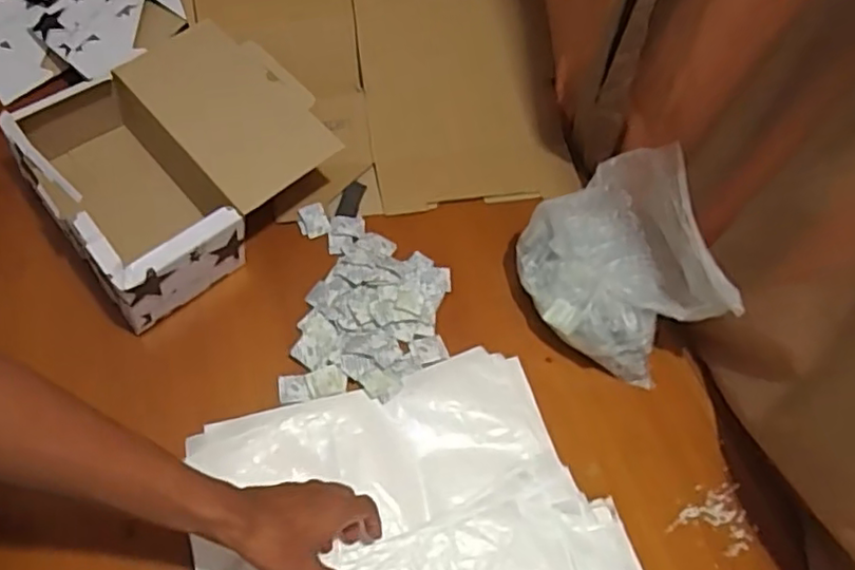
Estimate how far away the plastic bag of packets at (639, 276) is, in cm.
68.9
